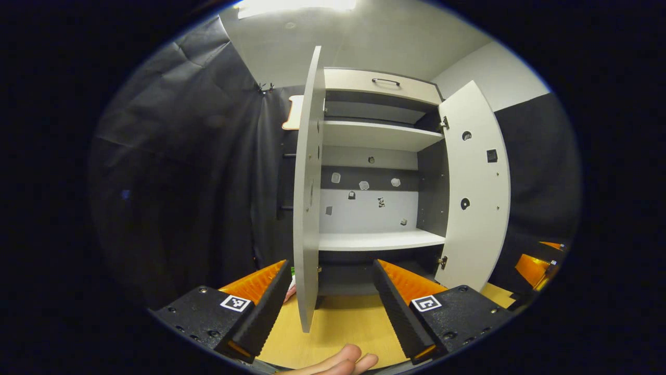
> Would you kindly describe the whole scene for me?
A fisheye view shows a white and grey cabinet with its two doors open, revealing mostly empty shelves and small dark marks or stickers on the inside. Two black and orange gripper fingers with square printed markers reach in from the bottom, and part of a human hand is visible between them. Dark sheeting hangs to the left, and the surface below is a yellowish wood colour.
> Not the pixel distance, the real one: how far is the spot at <310, 153> from the white shoe cabinet near <382, 86> in centimetres?
Approximately 47.2 centimeters.
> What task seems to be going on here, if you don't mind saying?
Possibly opening or closing a cabinet.
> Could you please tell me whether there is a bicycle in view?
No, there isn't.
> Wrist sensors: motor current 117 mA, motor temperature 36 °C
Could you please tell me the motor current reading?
117 mA
